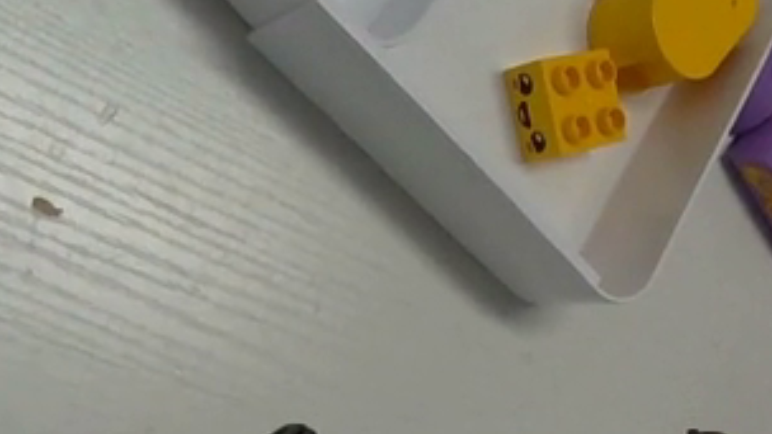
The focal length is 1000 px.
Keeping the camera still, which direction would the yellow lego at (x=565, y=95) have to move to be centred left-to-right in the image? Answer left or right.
left
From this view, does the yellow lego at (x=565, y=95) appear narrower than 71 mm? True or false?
true
